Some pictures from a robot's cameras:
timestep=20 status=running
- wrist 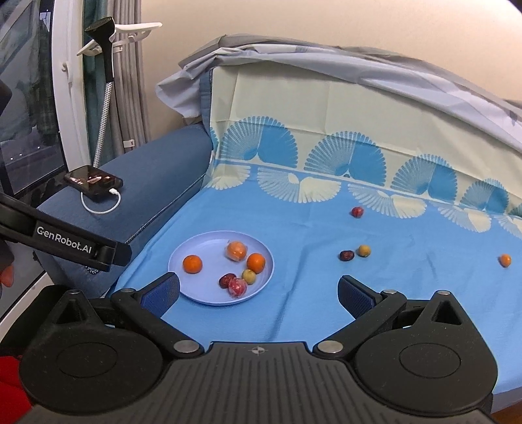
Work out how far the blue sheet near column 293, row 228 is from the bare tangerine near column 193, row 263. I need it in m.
0.257
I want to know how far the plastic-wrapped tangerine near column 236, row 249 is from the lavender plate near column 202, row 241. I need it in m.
0.088
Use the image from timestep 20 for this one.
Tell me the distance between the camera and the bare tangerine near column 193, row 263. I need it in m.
0.435
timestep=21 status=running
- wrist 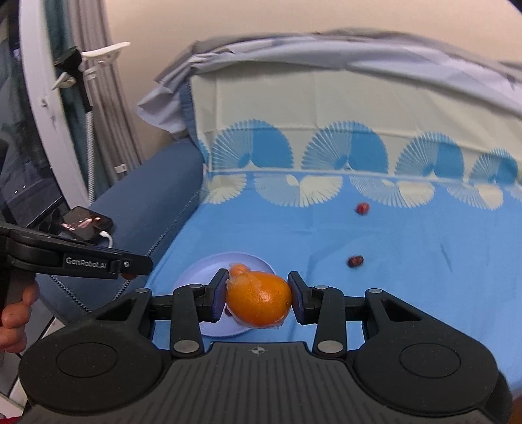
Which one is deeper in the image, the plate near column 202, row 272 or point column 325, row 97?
point column 325, row 97
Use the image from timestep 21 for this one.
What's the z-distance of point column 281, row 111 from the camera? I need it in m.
0.681
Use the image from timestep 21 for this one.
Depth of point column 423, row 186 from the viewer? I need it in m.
0.621
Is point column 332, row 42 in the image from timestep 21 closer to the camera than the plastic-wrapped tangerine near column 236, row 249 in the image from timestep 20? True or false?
False
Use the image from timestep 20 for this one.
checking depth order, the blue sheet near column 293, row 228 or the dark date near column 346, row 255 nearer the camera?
dark date
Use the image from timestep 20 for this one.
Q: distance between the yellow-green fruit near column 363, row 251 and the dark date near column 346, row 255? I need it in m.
0.045
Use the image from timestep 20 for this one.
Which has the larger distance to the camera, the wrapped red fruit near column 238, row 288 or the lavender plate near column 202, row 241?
lavender plate
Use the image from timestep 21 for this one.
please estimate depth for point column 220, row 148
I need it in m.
0.752
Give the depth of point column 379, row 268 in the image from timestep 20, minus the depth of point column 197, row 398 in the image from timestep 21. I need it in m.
0.418
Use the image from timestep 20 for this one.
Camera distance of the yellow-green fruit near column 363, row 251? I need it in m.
0.483
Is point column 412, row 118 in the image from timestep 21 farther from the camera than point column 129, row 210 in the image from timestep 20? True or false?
True
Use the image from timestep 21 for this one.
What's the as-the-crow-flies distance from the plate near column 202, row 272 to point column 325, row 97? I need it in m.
0.579
